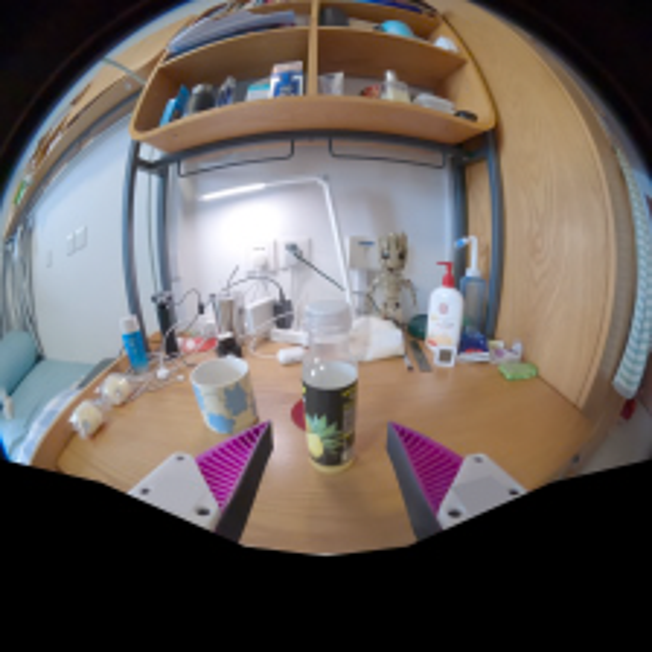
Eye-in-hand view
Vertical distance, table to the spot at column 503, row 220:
307 millimeters.
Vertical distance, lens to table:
239 millimeters.
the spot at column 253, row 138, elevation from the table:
493 millimeters.
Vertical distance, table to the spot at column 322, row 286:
109 millimeters.
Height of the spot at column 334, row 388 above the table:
121 millimeters.
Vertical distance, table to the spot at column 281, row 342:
0 millimeters.
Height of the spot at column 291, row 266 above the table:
171 millimeters.
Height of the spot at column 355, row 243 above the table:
226 millimeters.
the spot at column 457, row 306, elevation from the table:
110 millimeters.
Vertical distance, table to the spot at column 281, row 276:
143 millimeters.
